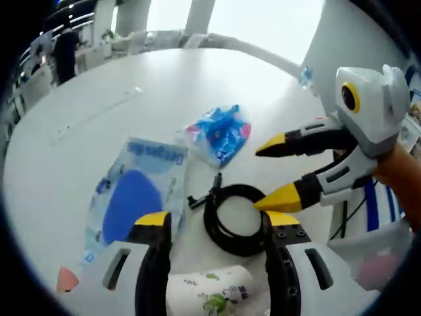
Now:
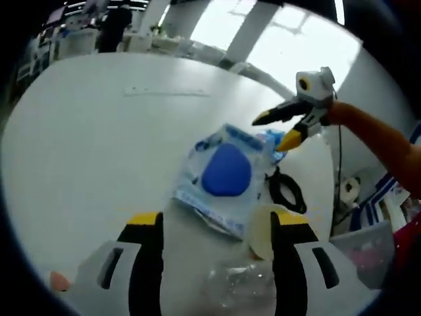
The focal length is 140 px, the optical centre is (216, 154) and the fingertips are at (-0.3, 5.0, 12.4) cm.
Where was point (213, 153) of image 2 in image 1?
[113, 191]
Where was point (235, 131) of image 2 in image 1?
[141, 145]
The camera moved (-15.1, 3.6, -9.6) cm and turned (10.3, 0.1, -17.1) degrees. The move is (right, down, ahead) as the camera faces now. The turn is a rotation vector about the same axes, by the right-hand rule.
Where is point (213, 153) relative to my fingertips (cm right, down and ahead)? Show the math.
Same point in image 1: (113, 191)
Lens distortion: too large to triangulate
Depth ≈ 23.8 cm
Right of the camera ≈ -0.4 cm
Down from the camera ≈ -0.3 cm
From the fingertips = (right, down, depth) - fingertips = (-0.4, -0.3, 23.8) - (-0.3, 5.0, 12.4) = (-0.1, -5.3, 11.4) cm
Between the fingers? no
